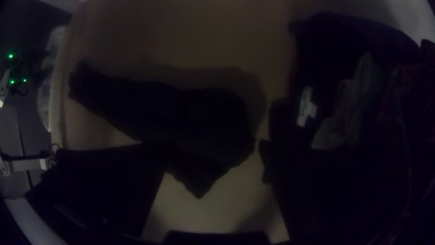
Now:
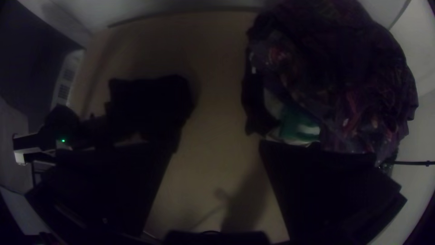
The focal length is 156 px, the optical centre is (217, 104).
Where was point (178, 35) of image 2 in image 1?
[174, 12]
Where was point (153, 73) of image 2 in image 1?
[137, 70]
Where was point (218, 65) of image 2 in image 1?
[234, 73]
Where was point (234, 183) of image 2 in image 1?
[238, 223]
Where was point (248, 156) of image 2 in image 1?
[259, 202]
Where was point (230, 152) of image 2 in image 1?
[239, 196]
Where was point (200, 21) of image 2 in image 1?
out of view
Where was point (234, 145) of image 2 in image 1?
[244, 190]
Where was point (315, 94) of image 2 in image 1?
moved
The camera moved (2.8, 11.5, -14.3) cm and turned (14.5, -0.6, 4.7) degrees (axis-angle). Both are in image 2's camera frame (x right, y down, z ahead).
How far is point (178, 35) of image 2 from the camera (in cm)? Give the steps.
Same point in image 1: (174, 12)
Lens distortion: too large to triangulate
Depth ~ 46.2 cm
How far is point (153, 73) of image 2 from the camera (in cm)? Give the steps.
Same point in image 1: (137, 70)
Lens distortion: too large to triangulate
Depth ~ 44.7 cm
